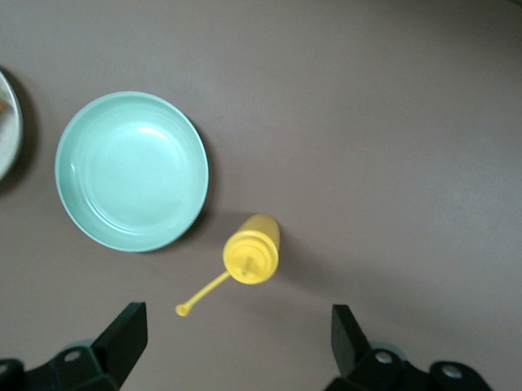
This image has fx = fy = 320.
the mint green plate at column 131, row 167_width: 7.8 inches
